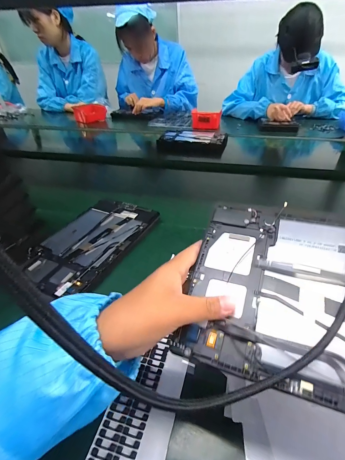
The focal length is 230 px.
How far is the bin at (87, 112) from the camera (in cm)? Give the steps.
Edge pixels: (74, 115), (107, 112)
Real size ≈ 17.0 cm
Size in the image = √((107 - 74)² + (115 - 112)²) = 33 px
Depth = focal length · real size / size in the image = 230 · 17.0 / 33 = 118.5 cm
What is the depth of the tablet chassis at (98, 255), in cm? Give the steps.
Edge pixels: (41, 291), (154, 210)
Real size ≈ 25.7 cm
Size in the image = √((154 - 41)² + (291 - 210)²) = 139 px
Depth = focal length · real size / size in the image = 230 · 25.7 / 139 = 42.5 cm
